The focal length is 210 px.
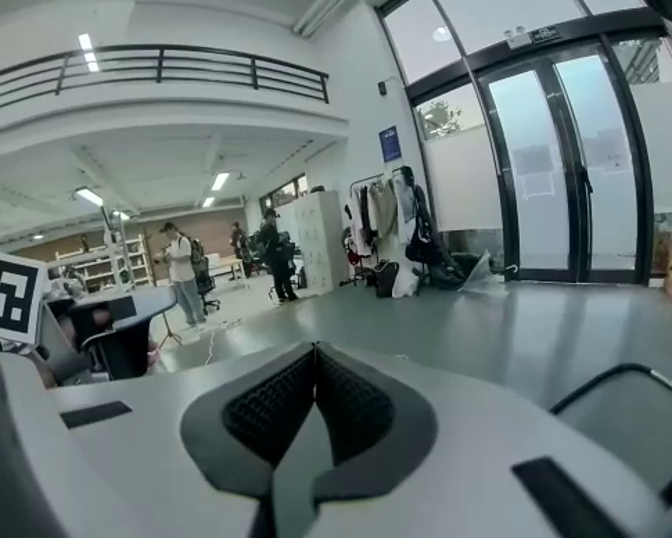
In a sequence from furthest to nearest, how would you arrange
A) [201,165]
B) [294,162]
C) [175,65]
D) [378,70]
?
[294,162], [201,165], [378,70], [175,65]

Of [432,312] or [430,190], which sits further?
[430,190]

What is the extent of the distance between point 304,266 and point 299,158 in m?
2.394

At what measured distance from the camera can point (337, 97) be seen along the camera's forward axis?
10.023ft

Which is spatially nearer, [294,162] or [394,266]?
[394,266]

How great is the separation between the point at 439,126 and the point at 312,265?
3241mm

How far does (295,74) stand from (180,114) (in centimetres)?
228.3

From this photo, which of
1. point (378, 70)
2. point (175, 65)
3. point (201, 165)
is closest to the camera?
point (175, 65)

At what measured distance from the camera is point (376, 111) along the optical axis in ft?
8.729

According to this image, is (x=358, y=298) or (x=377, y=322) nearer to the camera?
(x=377, y=322)

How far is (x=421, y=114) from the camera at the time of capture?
2.505 meters

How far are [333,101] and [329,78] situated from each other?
53.1 centimetres

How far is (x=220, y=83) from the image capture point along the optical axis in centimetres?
193.6

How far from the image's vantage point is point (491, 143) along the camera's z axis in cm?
199.7

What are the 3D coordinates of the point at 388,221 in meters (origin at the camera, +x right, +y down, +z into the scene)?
(0.657, -0.580, 2.529)

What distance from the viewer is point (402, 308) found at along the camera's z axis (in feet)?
7.545

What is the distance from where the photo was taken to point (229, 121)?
1915mm

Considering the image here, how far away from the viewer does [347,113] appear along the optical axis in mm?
3020

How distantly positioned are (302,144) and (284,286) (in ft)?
9.171

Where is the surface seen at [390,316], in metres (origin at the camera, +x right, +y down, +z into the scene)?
(0.562, 0.500, 2.175)

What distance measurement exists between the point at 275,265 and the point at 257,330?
1543 mm

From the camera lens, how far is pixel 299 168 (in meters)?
4.471

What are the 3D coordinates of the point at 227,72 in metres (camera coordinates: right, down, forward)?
(-1.464, -2.717, 1.946)
